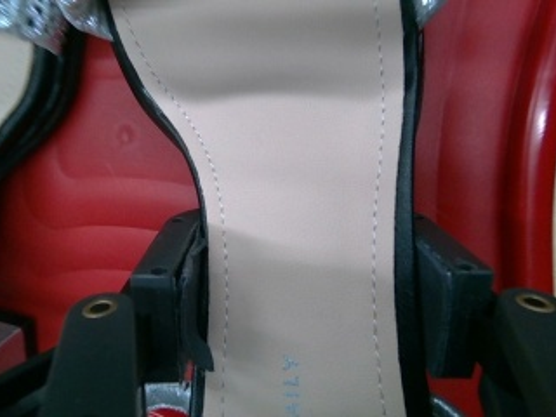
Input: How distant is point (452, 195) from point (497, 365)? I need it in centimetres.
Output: Close to 5.9cm.
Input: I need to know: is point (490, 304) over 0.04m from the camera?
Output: yes
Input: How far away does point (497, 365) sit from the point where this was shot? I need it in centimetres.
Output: That's 6.7cm.
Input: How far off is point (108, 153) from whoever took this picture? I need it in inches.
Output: Around 5.3in.
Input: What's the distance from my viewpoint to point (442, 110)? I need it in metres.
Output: Estimated at 0.113m.
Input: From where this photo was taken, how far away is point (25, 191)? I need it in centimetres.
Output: Point (25, 191) sits about 14.6cm away.
